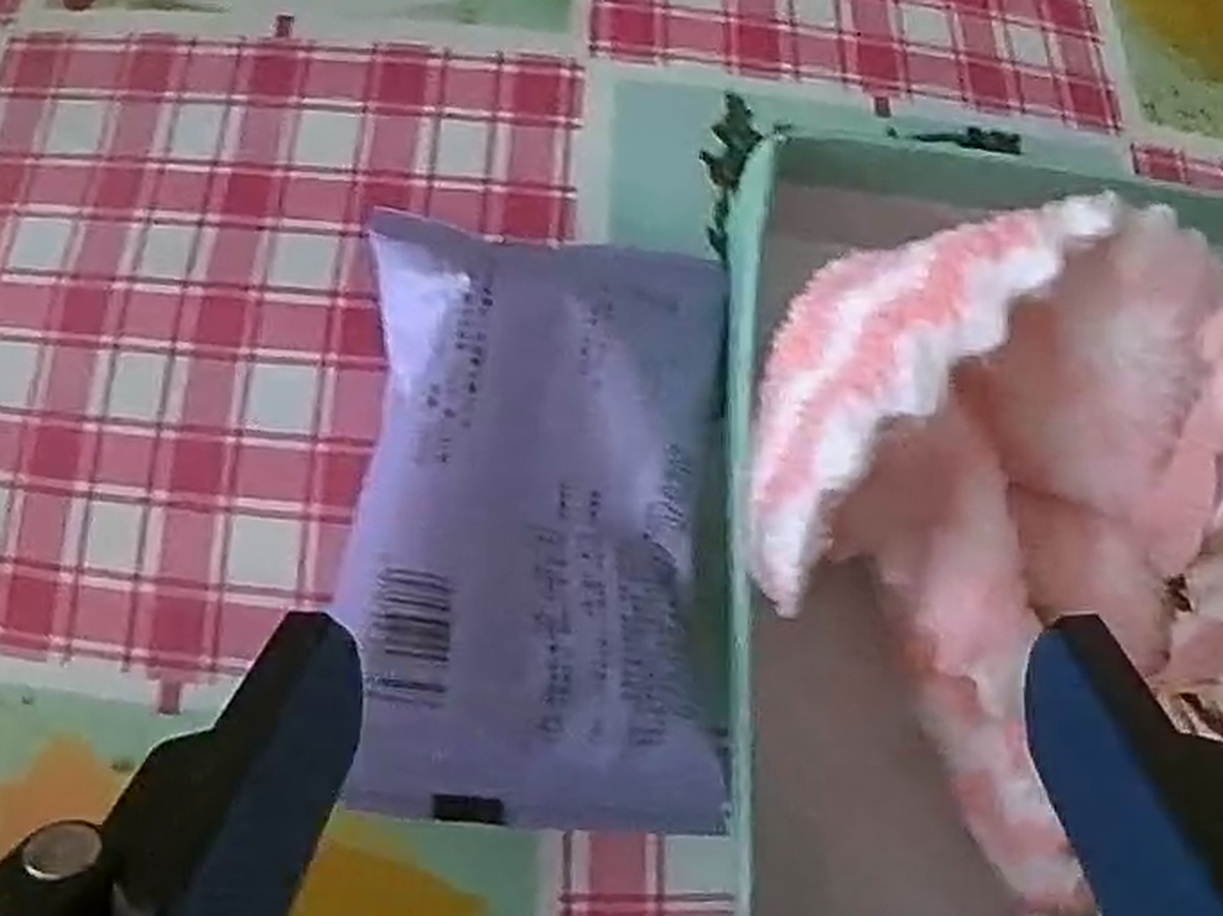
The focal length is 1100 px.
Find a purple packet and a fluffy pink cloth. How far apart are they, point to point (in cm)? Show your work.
Purple packet: pixel (515, 572), depth ≈ 15.4 cm
Fluffy pink cloth: pixel (1044, 411), depth ≈ 14.6 cm
Offset in the image plane ≈ 7.7 cm
Depth offset = 15.4 - 14.6 = 0.8 cm
Straight-line distance = √(offset in the image plane² + depth offset²) = √(7.7² + 0.8²) = 7.7 cm
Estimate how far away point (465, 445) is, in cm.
15.7
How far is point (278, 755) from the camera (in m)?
0.09
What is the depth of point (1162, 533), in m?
0.15
